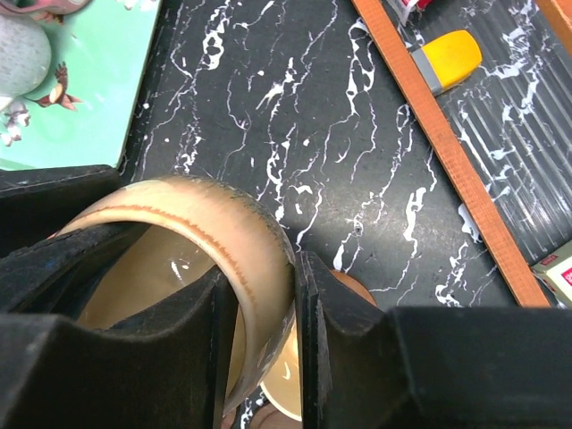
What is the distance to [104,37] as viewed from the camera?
40.4cm

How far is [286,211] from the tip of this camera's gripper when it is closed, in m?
0.21

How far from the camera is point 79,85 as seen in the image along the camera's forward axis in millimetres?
407

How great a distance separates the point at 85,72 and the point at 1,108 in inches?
3.93

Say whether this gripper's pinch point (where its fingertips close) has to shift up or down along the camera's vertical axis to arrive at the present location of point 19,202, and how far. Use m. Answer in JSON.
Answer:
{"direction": "up", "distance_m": 0.021}

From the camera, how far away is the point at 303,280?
0.350 ft

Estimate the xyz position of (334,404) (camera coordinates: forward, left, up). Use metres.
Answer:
(0.064, -0.009, -0.034)

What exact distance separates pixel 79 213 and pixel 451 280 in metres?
0.31

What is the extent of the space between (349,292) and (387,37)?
0.30 metres

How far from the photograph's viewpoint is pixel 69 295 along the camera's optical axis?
119 mm

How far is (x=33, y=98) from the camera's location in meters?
0.42

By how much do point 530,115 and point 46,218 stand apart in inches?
14.81

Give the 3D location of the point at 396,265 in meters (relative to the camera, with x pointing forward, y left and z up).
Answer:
(0.336, -0.105, -0.046)

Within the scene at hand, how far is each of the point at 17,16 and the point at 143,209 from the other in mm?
395

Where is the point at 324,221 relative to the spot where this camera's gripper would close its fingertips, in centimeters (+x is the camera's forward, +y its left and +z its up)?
(20.2, -4.6, 1.3)

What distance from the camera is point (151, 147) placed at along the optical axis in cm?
39.1

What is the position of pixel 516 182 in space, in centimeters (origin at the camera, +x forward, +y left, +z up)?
(31.8, -21.0, 3.2)

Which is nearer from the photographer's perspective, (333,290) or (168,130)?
(333,290)

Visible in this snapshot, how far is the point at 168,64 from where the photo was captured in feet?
1.28

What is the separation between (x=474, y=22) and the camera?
330 millimetres

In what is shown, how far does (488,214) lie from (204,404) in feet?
0.98

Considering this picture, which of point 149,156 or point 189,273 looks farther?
point 149,156

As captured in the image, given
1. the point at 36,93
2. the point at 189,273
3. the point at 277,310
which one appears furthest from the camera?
the point at 36,93

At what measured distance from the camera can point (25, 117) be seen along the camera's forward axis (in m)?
0.42

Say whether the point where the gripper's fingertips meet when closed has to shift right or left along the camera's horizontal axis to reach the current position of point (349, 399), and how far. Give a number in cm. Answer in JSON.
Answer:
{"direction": "right", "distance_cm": 1.8}

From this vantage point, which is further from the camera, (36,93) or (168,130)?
(36,93)

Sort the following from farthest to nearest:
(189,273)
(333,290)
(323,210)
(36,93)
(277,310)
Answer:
(36,93) → (323,210) → (189,273) → (277,310) → (333,290)
